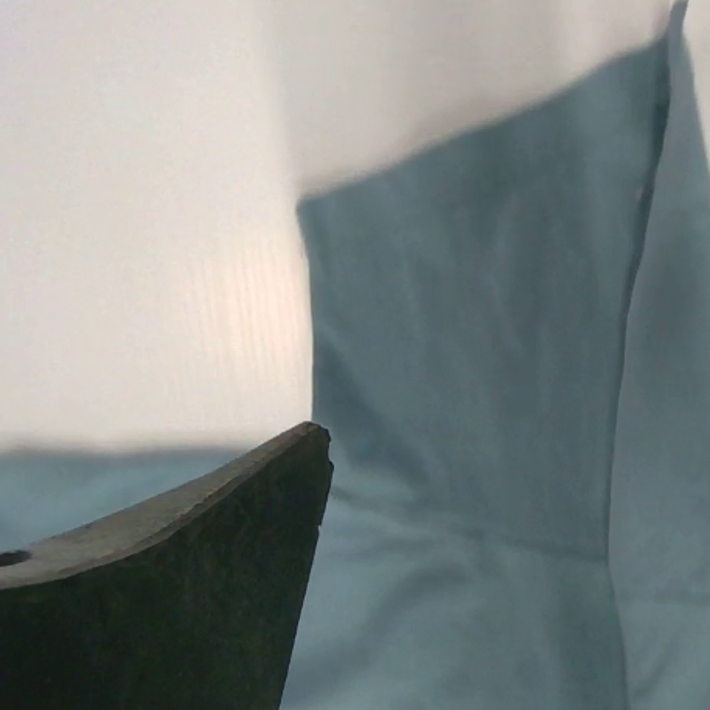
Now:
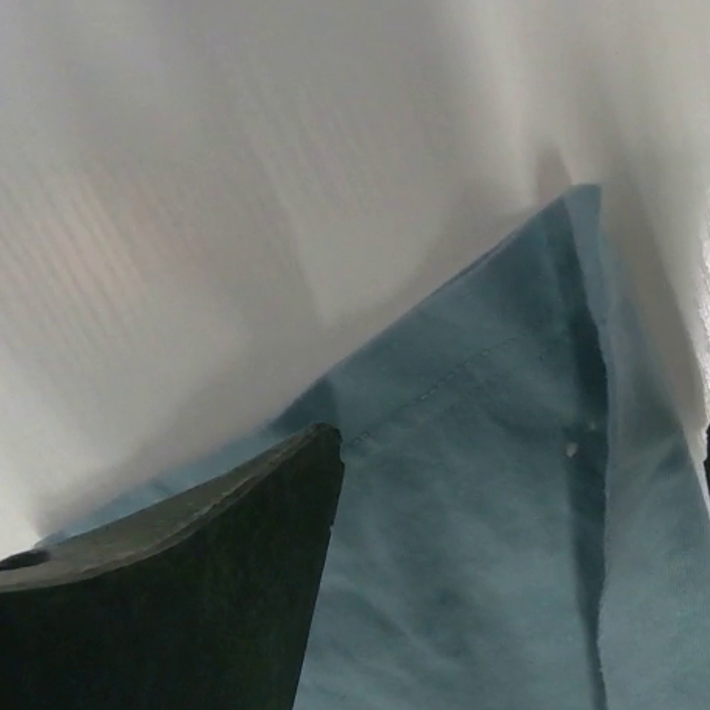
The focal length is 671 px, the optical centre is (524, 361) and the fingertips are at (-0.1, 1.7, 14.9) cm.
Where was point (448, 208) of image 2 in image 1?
[605, 33]
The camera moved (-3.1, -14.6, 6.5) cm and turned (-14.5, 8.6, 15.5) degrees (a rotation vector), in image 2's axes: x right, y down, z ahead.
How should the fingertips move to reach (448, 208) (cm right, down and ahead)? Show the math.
Match in image 1: (605, 33)
Lens distortion: small
Without the rotation = (605, 33) rotated by (14.5, -8.6, -15.5) degrees = (377, -211)
Disparity in y = -211 - 208 = -419 px
Pixels from centre = -211 - 361 = -572 px
Depth = (focal length · move down - pixels from centre · move ahead) / disparity = (671 · (-14.6) - (-572) · 6.5) / (-419) = (-9796.6 - (-3718)) / (-419) = -6078.6 / (-419) = 14.5 cm
Right of the camera = (x - centre x) · depth / focal length = (448 - 524) · 14.5 / 671 = -1.6 cm
Down from the camera = (y - centre y) · depth / focal length = (208 - 361) · 14.5 / 671 = -3.3 cm
From the fingertips = (right, down, depth) - fingertips = (-1.6, -3.3, 14.5) - (-0.1, 1.7, 14.9) = (-1.5, -5.0, -0.4) cm
Would closing now pinch that exact spot? no
